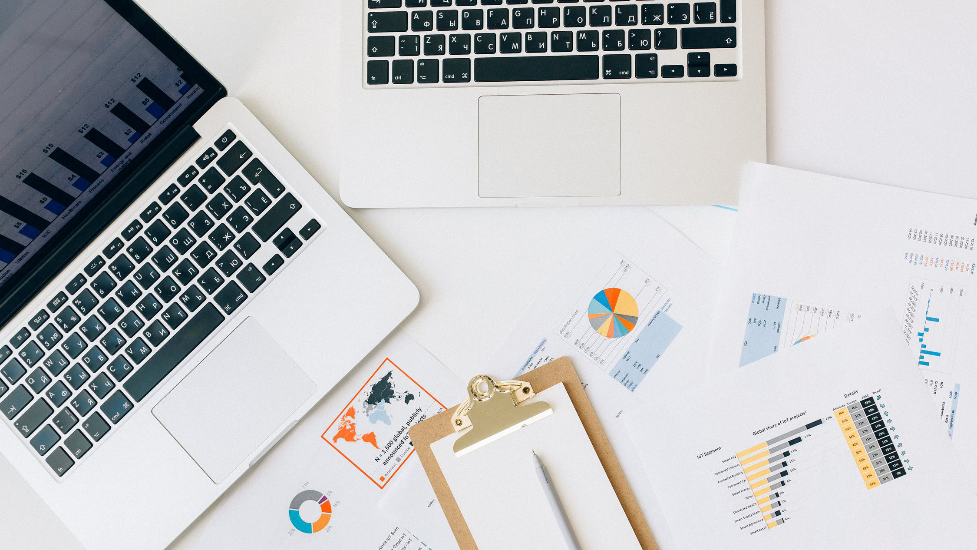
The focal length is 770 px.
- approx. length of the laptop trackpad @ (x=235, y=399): 10.5 cm
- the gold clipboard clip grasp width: 6.8 cm
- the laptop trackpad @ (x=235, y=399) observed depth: 57.9 cm
